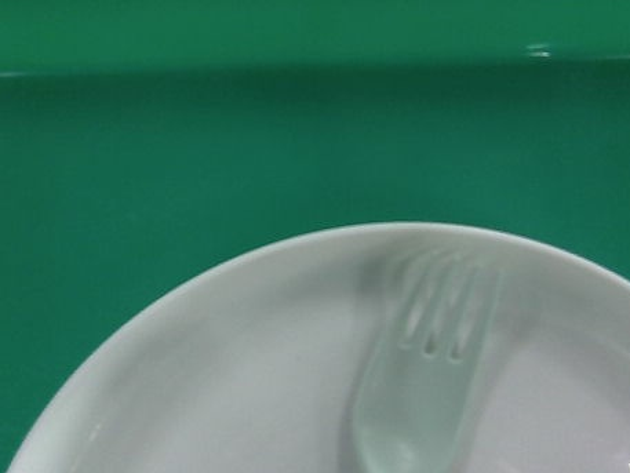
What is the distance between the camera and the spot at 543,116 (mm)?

156 mm

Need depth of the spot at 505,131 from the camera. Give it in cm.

15.5 cm

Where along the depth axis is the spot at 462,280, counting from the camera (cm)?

14.6 cm

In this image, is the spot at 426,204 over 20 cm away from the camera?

no

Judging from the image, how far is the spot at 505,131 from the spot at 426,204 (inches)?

1.0 in

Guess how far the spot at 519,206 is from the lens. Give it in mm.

156 mm

